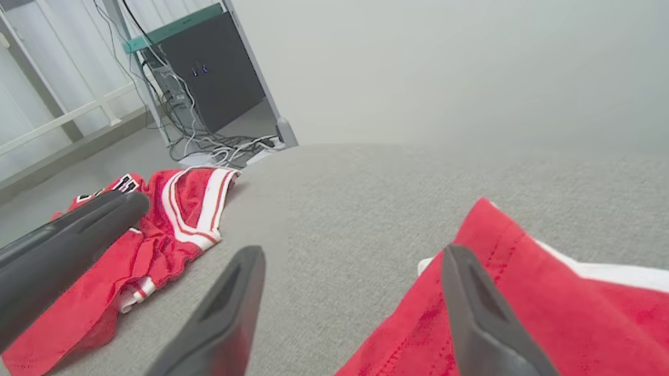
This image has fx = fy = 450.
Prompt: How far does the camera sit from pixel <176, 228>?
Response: 17in

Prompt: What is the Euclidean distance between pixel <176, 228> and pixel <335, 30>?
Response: 23in

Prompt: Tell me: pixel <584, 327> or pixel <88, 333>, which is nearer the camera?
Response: pixel <584, 327>

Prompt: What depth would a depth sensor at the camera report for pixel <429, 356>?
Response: 6in

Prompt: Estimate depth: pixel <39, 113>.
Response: 101in

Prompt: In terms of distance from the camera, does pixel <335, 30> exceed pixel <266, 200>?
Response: yes

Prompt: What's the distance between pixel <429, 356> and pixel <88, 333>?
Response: 11in

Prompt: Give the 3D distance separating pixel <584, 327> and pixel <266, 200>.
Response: 14in

